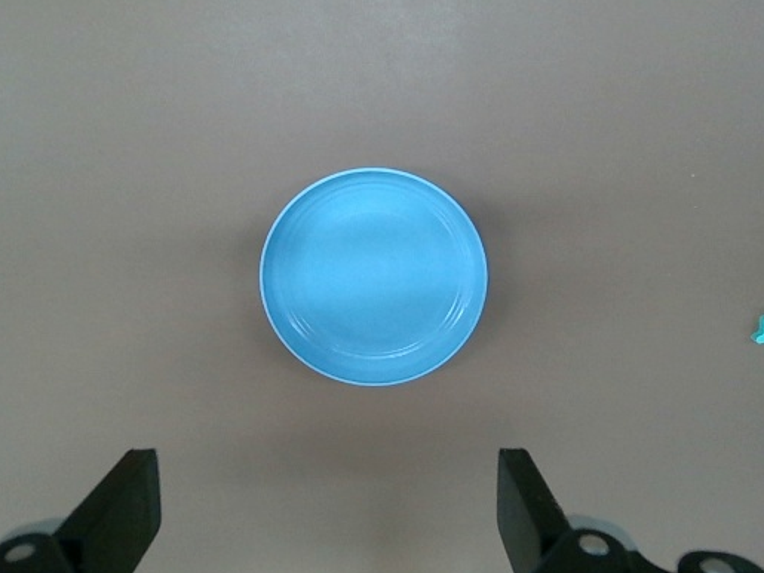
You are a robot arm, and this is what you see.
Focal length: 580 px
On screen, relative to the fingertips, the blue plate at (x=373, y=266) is higher.
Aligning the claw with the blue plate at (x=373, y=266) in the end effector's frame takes 0.6 inches to the right and 0.4 inches up.
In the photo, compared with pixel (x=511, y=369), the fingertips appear lower.
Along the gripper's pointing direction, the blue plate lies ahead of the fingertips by 13.9 inches.
